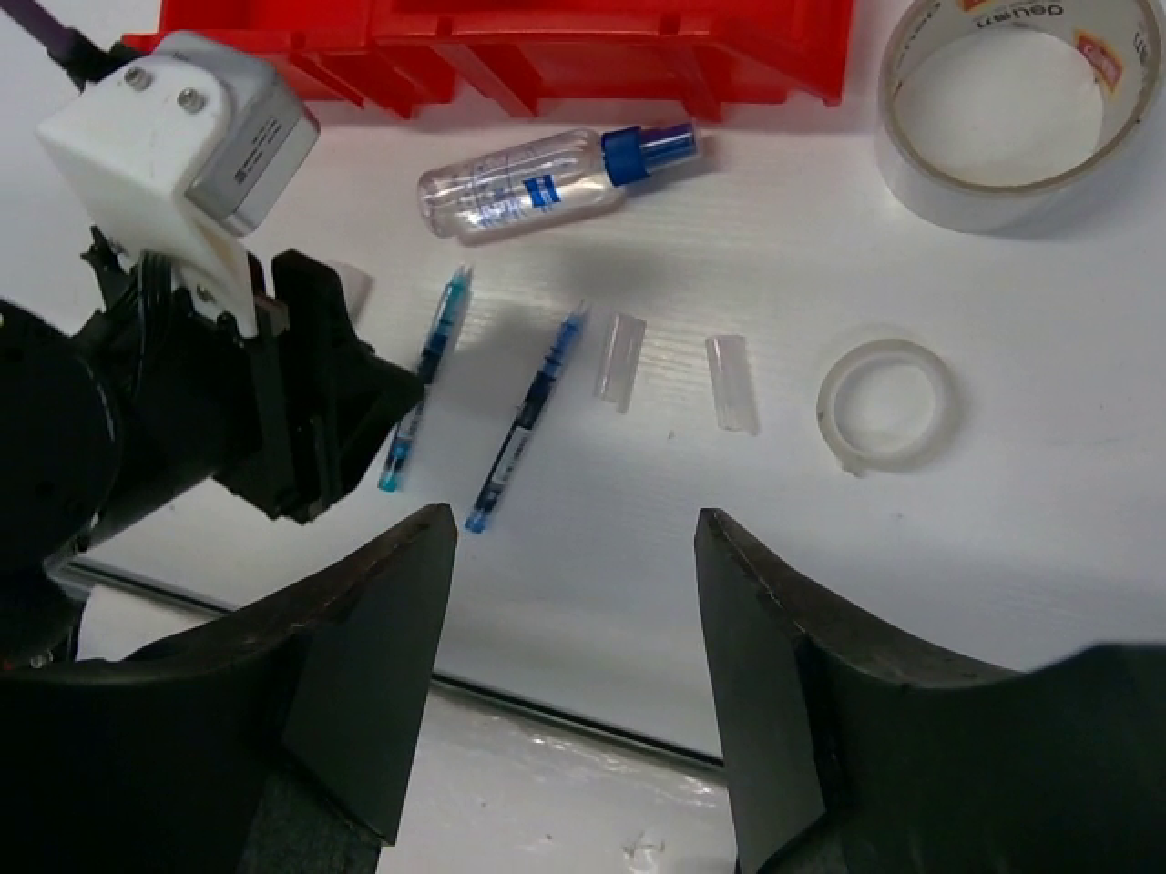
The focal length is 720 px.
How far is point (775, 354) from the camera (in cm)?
30.6
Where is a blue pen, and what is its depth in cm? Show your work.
Position in the image: (552, 368)
Opposite edges: (473, 532), (581, 305)
Span in the image = sqrt((581 - 473)^2 + (532 - 305)^2) = 251 px
Physical span ≈ 12.1 cm
Distance from the camera = focal length * physical span / span in the image = 720 * 12.1 / 251 = 34.7 cm
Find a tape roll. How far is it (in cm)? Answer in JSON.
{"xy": [1115, 35], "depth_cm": 24.5}
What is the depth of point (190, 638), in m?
0.080
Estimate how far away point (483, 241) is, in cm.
35.2
